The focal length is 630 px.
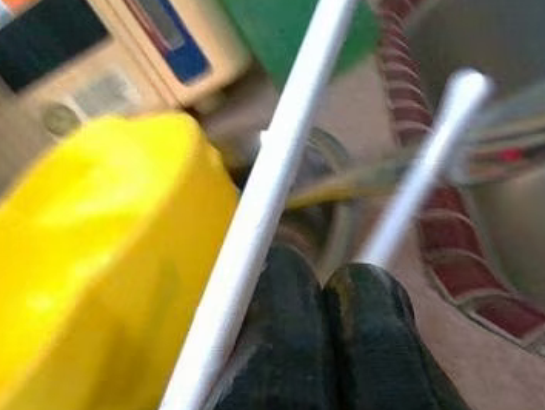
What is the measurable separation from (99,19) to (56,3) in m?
0.02

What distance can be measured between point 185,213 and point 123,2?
18.0 cm

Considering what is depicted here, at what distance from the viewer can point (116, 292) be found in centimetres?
13.3

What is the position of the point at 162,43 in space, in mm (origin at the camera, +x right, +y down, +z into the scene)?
(-53, -76, 303)

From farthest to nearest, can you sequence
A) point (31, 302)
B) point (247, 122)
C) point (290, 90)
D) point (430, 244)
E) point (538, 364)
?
point (247, 122) → point (31, 302) → point (430, 244) → point (538, 364) → point (290, 90)

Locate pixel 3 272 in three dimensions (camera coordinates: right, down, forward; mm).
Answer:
(-89, 22, 203)

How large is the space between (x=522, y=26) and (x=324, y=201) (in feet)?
0.83

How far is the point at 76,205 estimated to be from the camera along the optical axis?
0.22 metres

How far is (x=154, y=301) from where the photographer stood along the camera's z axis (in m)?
0.14

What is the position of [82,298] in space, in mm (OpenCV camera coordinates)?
(-39, 19, 127)

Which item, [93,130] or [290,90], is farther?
[93,130]

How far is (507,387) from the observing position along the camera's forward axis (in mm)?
128

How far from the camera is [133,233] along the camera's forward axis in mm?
137

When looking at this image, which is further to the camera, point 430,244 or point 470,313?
point 430,244

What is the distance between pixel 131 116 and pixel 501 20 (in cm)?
21.8

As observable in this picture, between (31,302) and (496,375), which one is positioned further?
(31,302)

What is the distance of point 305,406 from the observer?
0.06m

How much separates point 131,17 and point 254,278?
24.5 cm

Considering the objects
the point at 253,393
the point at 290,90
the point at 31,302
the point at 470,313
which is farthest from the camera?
the point at 31,302

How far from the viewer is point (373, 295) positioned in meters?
0.08

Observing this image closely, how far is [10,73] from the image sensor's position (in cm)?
31.6

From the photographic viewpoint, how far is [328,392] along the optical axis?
0.06 meters
